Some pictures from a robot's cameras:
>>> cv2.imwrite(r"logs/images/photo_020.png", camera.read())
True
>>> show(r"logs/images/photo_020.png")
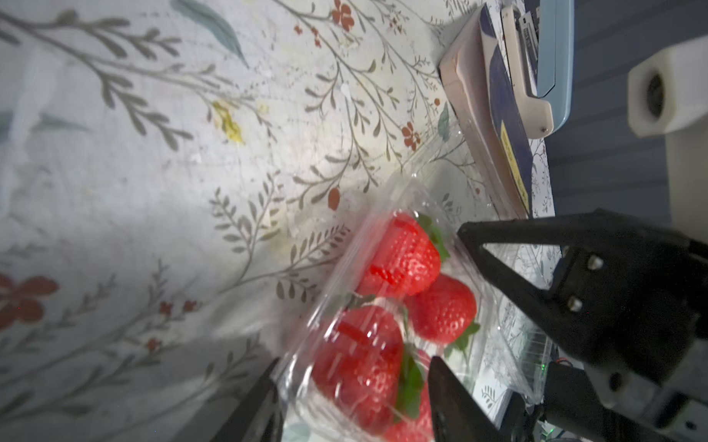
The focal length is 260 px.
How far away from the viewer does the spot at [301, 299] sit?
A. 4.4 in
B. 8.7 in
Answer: A
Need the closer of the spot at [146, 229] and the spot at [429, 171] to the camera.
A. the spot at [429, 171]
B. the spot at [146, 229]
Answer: B
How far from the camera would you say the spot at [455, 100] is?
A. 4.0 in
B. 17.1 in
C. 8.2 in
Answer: C
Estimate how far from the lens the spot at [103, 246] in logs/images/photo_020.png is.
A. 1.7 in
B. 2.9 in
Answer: B
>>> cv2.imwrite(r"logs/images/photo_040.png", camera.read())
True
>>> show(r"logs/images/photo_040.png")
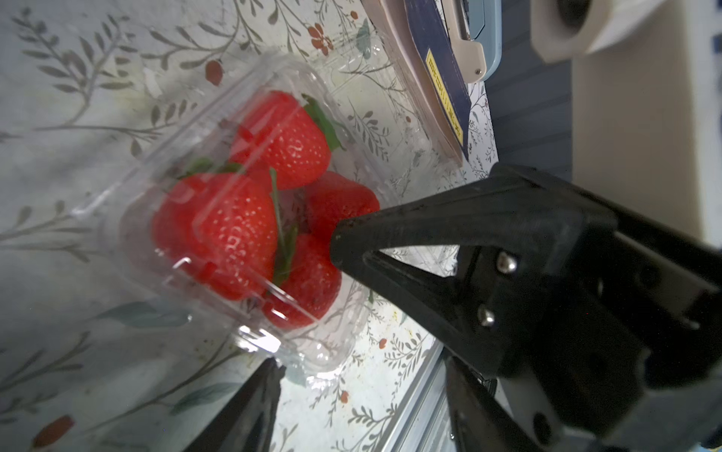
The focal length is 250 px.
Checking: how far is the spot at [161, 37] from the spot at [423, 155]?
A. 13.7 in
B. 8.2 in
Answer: B
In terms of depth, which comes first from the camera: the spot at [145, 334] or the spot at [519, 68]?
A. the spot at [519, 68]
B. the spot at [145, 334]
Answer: B
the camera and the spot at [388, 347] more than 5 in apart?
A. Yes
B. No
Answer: A
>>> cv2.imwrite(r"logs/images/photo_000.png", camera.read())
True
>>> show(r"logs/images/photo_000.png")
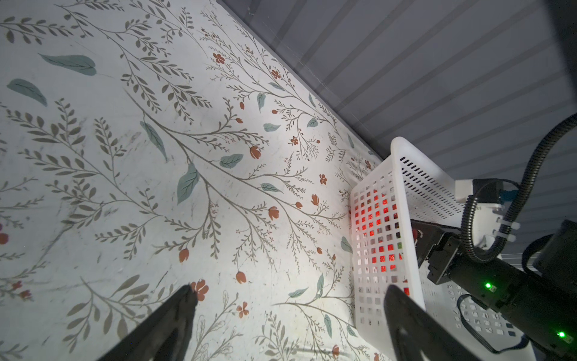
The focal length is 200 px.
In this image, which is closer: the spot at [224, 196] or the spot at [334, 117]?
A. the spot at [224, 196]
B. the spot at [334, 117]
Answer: A
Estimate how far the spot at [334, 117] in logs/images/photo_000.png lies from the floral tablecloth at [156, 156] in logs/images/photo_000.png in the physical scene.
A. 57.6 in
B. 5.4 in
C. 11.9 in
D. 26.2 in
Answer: C
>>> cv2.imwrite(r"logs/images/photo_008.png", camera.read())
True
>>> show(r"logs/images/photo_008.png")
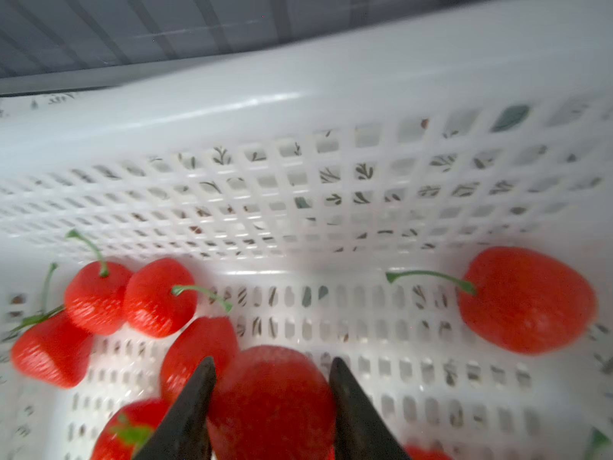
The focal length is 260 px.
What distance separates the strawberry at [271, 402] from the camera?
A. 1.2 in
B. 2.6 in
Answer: B
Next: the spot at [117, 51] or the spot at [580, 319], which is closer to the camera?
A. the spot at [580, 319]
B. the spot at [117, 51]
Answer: A
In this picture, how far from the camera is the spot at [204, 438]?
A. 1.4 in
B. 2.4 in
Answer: B
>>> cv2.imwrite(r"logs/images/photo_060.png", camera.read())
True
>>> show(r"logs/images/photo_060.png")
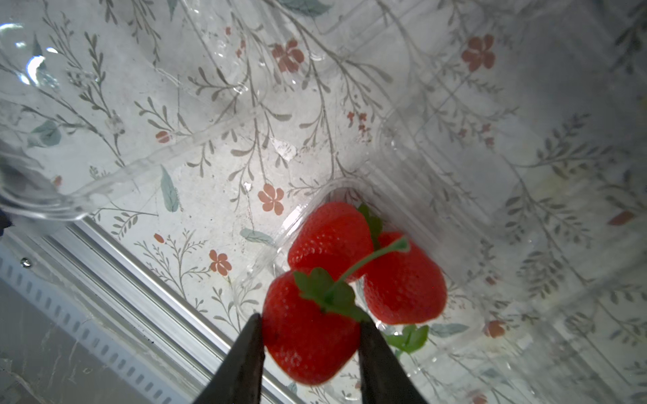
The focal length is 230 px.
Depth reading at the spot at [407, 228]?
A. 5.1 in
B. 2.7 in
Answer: A
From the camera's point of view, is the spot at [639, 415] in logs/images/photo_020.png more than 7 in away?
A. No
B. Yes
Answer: A
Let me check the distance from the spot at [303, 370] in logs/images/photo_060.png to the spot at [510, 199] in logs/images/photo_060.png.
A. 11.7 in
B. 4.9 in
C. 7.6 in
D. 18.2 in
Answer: B
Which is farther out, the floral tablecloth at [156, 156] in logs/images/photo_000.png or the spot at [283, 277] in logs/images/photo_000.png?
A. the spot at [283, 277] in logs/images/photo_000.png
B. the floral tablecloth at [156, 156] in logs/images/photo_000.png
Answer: A
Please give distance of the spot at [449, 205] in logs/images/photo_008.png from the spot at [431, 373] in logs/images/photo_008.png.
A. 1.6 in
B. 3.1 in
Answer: B
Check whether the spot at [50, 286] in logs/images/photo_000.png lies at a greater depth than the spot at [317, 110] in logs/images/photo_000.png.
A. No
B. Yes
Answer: A
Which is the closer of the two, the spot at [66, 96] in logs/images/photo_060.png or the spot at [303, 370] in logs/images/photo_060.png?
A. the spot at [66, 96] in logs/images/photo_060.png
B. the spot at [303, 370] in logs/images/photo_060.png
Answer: B
